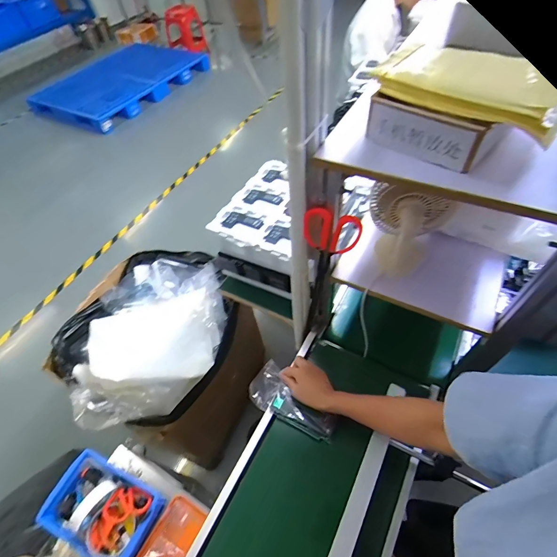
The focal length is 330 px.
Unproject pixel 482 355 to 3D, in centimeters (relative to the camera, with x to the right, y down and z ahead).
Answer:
(38.1, 14.4, 62.1)

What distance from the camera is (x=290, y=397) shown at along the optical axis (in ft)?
2.226

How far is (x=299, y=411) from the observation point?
0.667m

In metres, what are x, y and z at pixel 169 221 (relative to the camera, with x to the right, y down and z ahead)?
(-0.779, -0.404, 2.370)

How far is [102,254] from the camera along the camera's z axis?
206.8cm

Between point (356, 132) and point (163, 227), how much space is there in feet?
6.757

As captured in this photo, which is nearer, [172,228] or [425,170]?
[425,170]

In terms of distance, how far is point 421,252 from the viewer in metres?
0.761

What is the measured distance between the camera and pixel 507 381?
0.363 m

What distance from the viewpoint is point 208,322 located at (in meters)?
1.107

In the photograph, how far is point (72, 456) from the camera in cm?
133.1

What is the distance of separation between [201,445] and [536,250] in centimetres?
129.5

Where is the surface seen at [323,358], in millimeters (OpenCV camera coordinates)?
(108, 192, 801)

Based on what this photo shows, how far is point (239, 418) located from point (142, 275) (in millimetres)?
688

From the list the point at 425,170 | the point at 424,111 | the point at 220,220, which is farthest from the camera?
the point at 220,220

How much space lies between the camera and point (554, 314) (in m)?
0.492

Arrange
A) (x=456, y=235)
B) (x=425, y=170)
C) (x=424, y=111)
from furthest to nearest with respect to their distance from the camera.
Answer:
(x=456, y=235) → (x=425, y=170) → (x=424, y=111)

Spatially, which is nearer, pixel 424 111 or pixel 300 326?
pixel 424 111

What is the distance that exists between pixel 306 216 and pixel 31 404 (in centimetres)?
197.5

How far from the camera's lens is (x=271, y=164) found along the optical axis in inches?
37.33

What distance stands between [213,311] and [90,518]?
63.4cm

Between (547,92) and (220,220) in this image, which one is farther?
(220,220)

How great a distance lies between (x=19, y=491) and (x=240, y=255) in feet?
3.911
